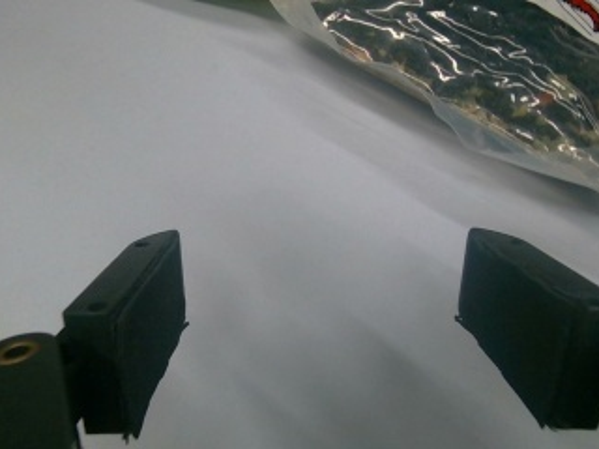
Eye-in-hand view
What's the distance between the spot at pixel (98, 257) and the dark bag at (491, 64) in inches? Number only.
6.5
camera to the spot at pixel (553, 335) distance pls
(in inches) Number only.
2.7
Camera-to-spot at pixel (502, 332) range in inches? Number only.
3.2
